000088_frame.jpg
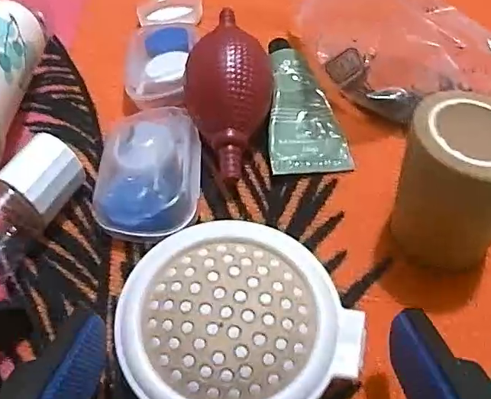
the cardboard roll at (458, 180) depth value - 4.8 inches.
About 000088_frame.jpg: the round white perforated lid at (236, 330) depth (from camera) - 4.8 inches.
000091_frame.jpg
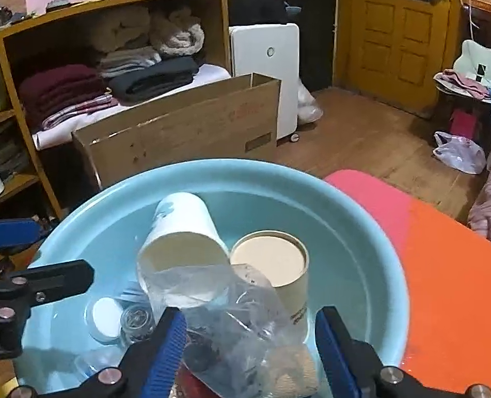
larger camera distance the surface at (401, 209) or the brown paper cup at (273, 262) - The surface at (401, 209).
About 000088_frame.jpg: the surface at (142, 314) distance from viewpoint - 4.9 inches.
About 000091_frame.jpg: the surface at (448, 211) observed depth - 48.3 inches.
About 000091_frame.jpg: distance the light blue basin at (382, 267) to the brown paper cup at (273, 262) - 2.9 inches.
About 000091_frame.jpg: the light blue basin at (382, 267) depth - 7.5 inches.
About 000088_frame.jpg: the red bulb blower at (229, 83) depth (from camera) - 7.3 inches.
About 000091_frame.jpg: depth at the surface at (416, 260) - 12.3 inches.
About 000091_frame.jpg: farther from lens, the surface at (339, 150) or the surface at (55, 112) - The surface at (339, 150).
